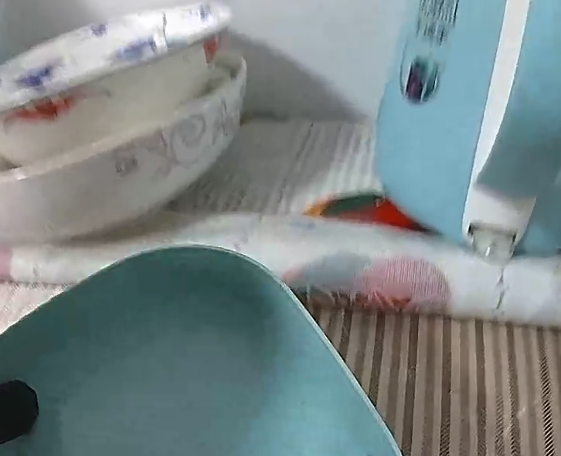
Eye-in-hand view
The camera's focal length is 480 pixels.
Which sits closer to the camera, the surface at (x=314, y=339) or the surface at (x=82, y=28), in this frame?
Pretty sure it's the surface at (x=314, y=339).
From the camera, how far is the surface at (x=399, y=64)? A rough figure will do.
Somewhere near 9 inches.
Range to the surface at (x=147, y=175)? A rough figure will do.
Looks like 9 inches.
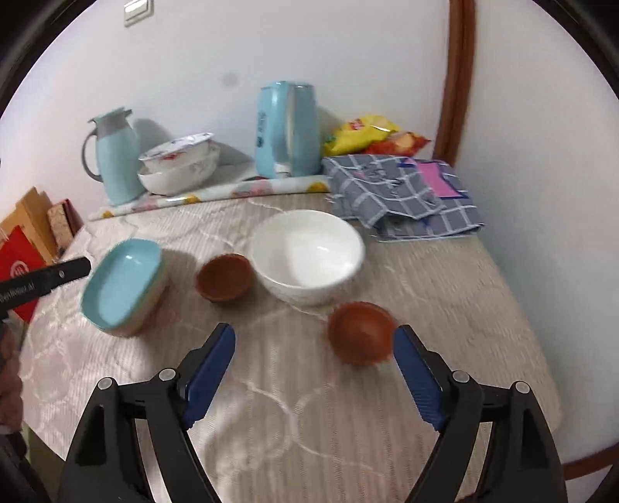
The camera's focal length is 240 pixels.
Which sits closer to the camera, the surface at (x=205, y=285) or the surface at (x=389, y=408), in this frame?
Pretty sure it's the surface at (x=389, y=408).
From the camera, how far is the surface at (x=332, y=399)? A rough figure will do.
Somewhere near 8 inches.
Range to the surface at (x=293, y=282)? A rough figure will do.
Looks like 11 inches.
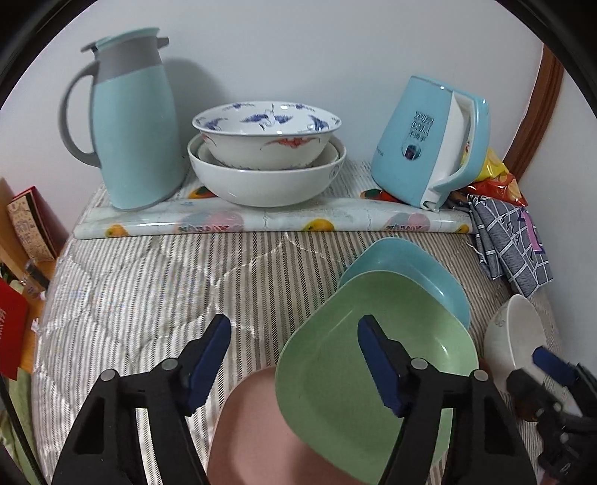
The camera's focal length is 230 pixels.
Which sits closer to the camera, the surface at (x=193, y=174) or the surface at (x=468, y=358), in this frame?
Pretty sure it's the surface at (x=468, y=358).
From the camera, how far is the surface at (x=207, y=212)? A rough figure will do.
Somewhere near 9 inches.
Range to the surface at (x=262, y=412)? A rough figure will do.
Looks like 6 inches.
